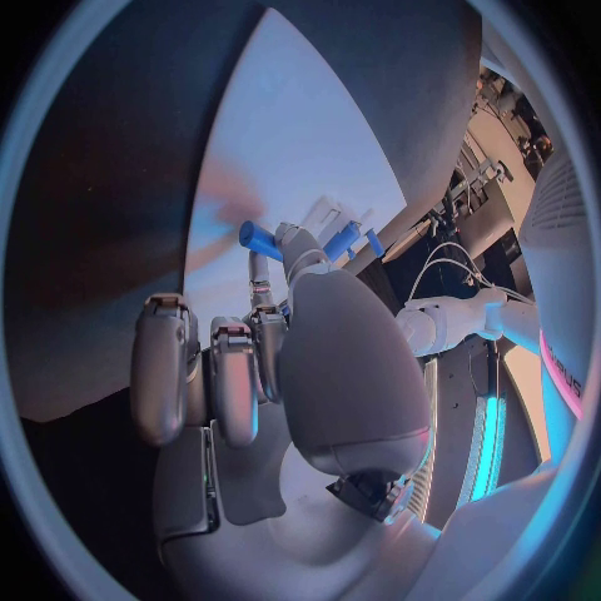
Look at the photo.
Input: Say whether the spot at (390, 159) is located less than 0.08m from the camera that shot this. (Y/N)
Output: N.
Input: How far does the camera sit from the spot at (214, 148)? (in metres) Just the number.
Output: 0.065
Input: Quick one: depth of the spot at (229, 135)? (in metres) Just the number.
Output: 0.064
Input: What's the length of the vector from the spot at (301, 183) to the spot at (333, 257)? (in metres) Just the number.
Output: 0.101
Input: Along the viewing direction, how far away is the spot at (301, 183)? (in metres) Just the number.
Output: 0.119
